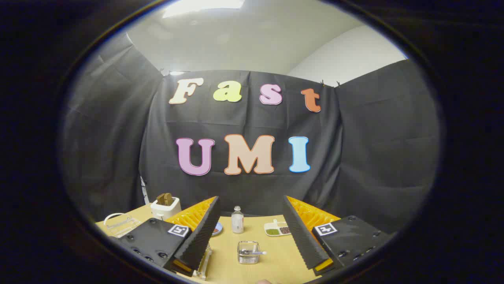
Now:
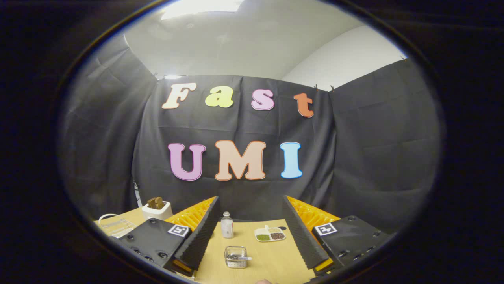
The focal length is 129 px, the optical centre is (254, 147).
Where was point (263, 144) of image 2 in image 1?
[271, 138]
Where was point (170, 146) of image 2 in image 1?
[178, 141]
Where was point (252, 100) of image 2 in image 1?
[261, 94]
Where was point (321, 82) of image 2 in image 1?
[327, 78]
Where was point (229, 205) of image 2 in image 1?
[238, 200]
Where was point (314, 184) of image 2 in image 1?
[322, 178]
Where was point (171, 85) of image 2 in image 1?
[178, 81]
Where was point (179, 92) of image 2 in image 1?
[186, 87]
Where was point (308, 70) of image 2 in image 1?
[314, 65]
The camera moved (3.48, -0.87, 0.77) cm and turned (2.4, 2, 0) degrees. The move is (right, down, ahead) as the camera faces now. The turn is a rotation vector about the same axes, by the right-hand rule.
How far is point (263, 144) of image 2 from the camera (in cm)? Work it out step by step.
In image 1: (271, 138)
Lens distortion: small
Corrected for the turn = (271, 138) rotated by (-2.4, -2, 0) degrees = (266, 143)
Shift in x = 266 − 263 = 3 px, too small to triangulate
Depth ≈ 97.8 cm
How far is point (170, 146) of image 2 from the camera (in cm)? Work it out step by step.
In image 1: (178, 141)
Lens distortion: too large to triangulate
Depth ≈ 86.9 cm
